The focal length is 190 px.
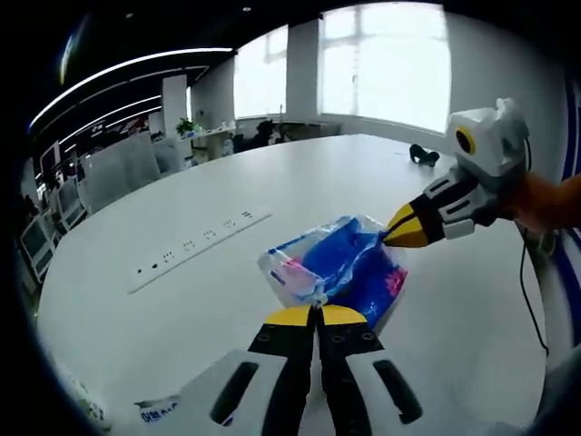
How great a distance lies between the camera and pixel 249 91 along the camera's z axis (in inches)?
119.09

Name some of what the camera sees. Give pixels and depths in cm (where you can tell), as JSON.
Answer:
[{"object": "white packet", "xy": [160, 413]}, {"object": "white table", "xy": [272, 181], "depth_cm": 50.3}, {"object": "socket strip", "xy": [199, 243], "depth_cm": 27.6}]

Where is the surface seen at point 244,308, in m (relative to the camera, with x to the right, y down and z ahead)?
(-0.071, 0.092, 0.187)

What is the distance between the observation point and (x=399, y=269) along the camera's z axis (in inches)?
7.20

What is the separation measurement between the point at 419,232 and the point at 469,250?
8.66 inches

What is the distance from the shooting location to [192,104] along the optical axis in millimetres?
4499

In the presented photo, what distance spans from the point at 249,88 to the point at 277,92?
0.851 metres

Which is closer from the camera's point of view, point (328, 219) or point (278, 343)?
point (278, 343)

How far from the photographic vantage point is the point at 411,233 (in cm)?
16.6

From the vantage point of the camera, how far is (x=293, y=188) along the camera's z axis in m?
0.458

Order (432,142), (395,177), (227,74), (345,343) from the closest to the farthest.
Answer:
(345,343), (395,177), (432,142), (227,74)

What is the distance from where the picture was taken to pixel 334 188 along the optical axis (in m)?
0.465

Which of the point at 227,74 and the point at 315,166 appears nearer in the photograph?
the point at 315,166

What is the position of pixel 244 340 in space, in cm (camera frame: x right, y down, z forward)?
(-6.3, 11.3, 15.5)

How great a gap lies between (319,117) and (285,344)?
2.765 metres

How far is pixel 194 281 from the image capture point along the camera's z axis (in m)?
0.212

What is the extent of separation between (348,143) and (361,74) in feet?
5.106

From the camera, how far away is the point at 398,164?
27.73 inches
